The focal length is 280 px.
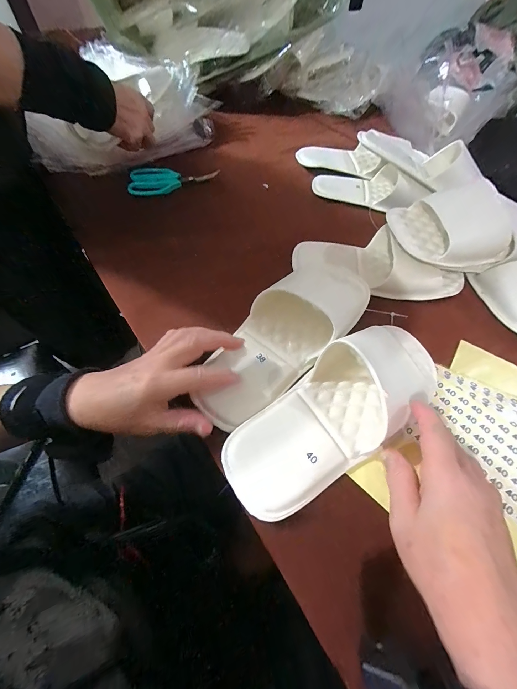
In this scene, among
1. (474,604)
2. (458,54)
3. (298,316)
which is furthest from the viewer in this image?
(458,54)

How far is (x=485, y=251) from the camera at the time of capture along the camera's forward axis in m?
0.34

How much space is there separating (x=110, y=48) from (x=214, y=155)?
417 mm

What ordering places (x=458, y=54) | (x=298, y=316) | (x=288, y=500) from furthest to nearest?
1. (x=458, y=54)
2. (x=298, y=316)
3. (x=288, y=500)

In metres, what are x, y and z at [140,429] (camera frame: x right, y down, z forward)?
(-0.104, 0.075, 0.244)

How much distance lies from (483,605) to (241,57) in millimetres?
887

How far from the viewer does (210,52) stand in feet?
1.90

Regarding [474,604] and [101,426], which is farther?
[101,426]

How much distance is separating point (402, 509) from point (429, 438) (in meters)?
0.06

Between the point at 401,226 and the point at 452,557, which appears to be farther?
the point at 401,226

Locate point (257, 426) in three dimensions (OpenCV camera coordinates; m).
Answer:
(-0.001, 0.076, 0.258)

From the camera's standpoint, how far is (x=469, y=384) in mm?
310

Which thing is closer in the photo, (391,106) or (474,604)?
(474,604)

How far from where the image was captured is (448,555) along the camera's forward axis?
0.16 meters

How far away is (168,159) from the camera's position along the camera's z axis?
1.786 ft

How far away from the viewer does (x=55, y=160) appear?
0.49 meters

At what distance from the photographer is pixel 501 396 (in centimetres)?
30.5

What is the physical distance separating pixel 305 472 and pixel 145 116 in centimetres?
54.1

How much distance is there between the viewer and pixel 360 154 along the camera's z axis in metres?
0.56

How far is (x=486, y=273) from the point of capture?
37.0cm

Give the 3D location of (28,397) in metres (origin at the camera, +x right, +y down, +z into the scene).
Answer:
(-0.217, 0.050, 0.263)

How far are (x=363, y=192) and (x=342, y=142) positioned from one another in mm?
235

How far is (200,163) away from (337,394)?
529 millimetres
